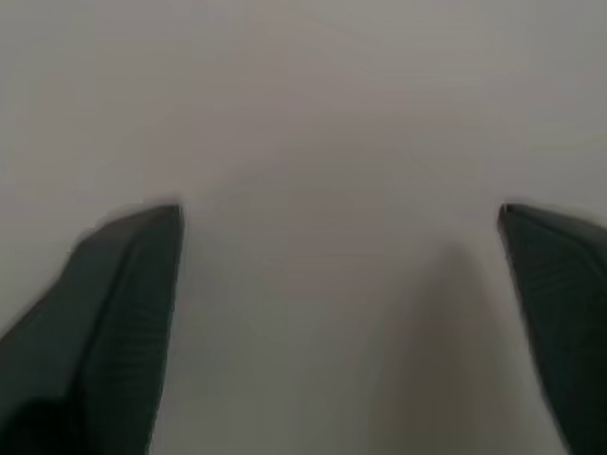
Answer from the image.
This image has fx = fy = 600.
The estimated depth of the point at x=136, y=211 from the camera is 95 mm.
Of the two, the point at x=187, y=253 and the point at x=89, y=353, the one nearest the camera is the point at x=89, y=353.
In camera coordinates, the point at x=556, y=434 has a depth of 92 mm.
